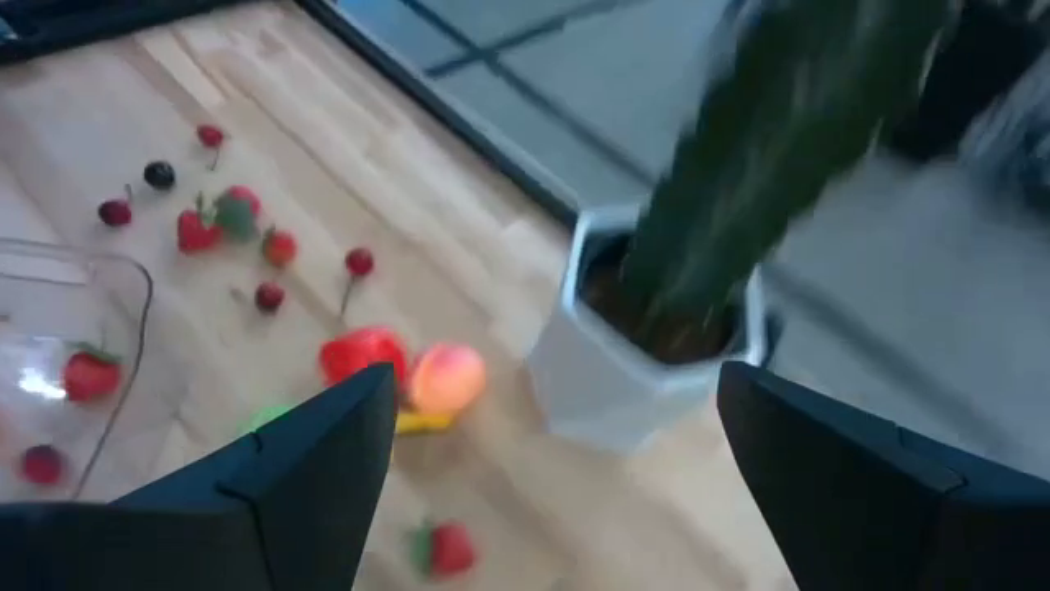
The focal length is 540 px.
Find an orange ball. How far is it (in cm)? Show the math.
Position in the image: (447, 383)
Endpoints: (409, 378), (486, 378)
Size in the image = 486 - 409 = 77 px
Physical size: about 5.7 cm
Distance = focal length * physical size / size in the image = 540 * 5.7 / 77 = 40.0 cm
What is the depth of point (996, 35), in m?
1.975
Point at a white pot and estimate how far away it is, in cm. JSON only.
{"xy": [614, 394], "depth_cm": 33.3}
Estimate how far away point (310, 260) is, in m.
0.468
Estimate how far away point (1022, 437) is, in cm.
165.1
